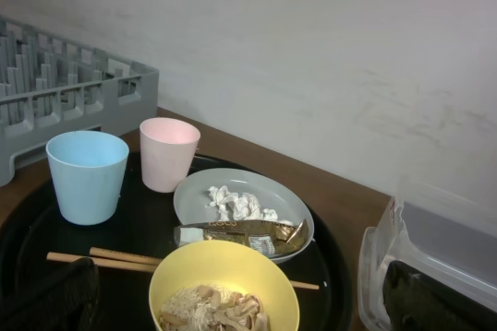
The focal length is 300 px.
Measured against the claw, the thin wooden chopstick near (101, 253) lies left.
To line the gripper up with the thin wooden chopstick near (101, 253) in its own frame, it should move 13.8 cm to the left and 13.0 cm down.
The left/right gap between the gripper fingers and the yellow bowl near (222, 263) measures 1.7 cm to the left.
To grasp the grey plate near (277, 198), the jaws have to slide right.
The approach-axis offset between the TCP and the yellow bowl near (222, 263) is 14.8 cm.
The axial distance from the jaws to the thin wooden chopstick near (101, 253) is 15.9 cm.
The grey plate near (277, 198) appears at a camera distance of 45.1 cm.
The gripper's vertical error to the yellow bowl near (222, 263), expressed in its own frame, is 13.2 cm down.
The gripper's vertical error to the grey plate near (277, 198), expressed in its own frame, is 16.2 cm down.
